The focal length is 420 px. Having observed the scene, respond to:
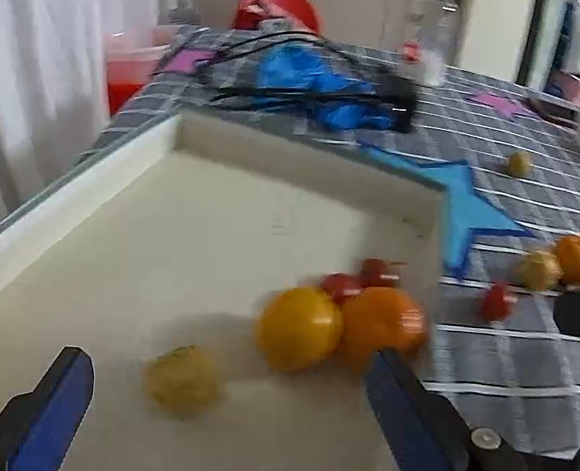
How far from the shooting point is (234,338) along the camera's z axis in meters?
0.189

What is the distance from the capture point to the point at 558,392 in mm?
188

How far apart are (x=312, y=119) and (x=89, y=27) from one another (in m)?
0.695

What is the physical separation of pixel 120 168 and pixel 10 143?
1.636 feet

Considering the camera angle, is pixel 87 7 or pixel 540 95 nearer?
pixel 540 95

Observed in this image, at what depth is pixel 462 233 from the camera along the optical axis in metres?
0.285

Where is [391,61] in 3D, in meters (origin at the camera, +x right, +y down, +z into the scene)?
(0.162, -0.266, 0.603)

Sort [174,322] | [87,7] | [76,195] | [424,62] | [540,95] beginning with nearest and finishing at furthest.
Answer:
[174,322] < [76,195] < [424,62] < [540,95] < [87,7]

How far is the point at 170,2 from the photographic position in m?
1.386

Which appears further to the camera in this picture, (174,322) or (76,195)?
(76,195)

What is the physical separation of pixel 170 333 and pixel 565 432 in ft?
0.689

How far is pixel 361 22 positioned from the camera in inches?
58.19

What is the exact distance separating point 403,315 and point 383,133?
259 mm

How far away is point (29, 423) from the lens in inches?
2.65

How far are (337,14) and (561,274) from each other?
1.490m

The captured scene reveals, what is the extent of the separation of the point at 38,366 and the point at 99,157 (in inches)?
5.30

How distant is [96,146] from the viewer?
30.5cm

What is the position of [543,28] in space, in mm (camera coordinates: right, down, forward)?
(1029, -801, 1304)

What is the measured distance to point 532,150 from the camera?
0.430 meters

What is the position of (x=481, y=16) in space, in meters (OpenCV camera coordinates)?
(0.747, -0.811, 1.319)

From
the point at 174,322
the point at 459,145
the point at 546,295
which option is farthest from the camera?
the point at 459,145

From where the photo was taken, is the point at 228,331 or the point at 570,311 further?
the point at 570,311

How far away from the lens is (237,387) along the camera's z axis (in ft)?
0.558
